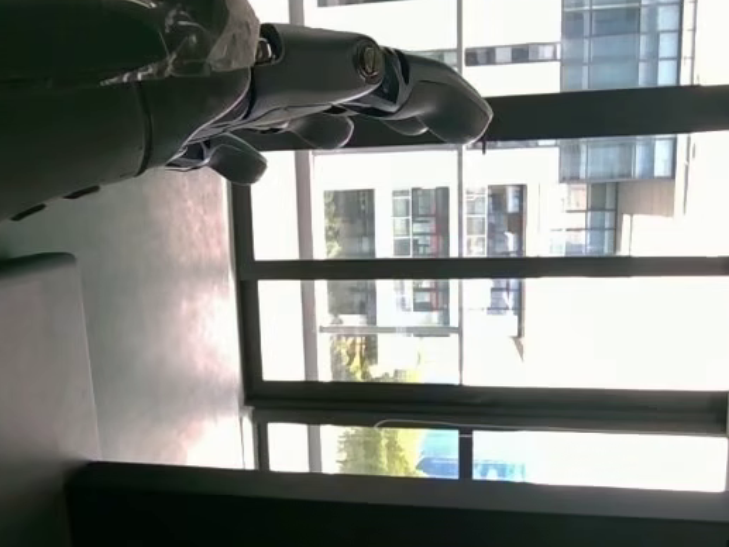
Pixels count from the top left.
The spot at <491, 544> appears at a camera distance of 30 cm.
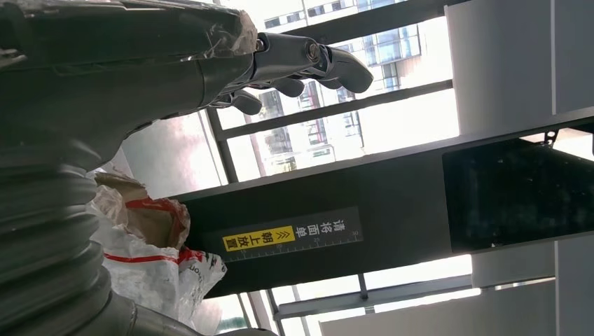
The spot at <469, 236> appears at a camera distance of 31 cm.
